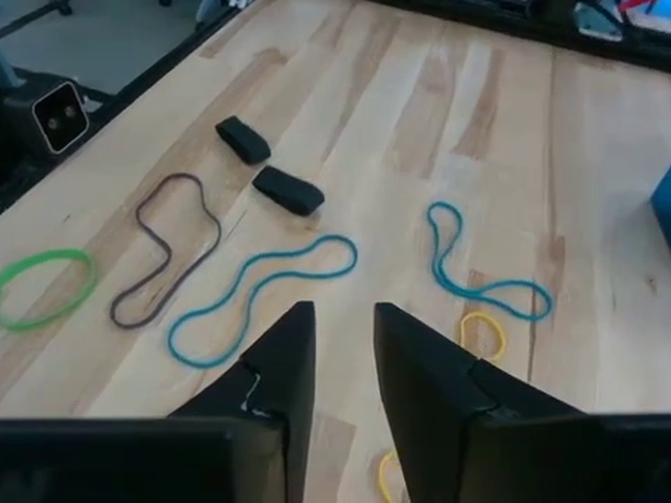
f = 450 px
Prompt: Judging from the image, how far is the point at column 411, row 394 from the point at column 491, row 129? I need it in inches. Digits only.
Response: 16.2

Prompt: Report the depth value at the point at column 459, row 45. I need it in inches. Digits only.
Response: 21.8

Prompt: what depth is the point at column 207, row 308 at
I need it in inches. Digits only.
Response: 10.9

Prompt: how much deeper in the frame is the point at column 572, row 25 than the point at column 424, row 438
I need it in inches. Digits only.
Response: 19.6

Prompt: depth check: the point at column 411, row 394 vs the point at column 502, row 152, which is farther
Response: point at column 502, row 152

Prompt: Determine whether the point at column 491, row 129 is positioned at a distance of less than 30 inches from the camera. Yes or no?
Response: yes

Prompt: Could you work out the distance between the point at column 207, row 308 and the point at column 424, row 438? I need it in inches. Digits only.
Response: 8.7

